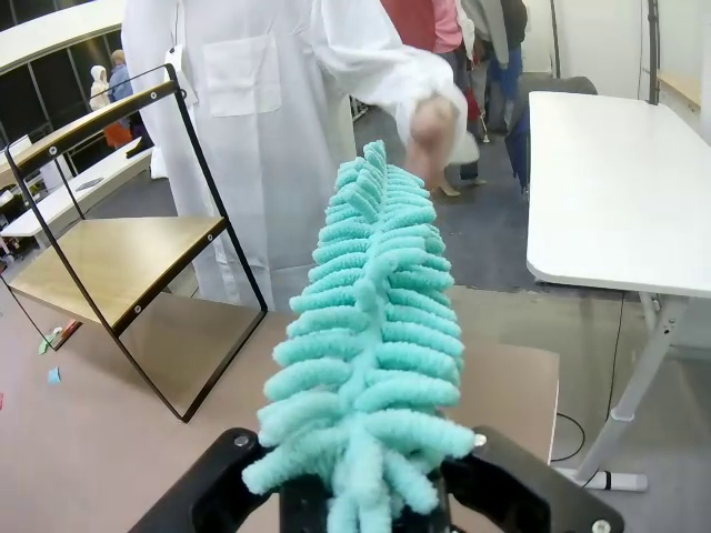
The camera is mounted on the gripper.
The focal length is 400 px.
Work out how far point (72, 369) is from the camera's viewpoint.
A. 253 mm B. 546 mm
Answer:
B
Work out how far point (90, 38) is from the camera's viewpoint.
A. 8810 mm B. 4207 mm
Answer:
B
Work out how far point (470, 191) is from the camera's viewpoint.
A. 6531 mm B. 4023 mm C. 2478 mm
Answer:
C
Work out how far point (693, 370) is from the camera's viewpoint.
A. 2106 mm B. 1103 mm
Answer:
B
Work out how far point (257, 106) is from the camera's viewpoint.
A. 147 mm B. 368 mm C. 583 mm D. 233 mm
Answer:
C
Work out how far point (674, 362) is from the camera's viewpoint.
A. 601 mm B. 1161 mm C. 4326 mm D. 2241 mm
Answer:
B
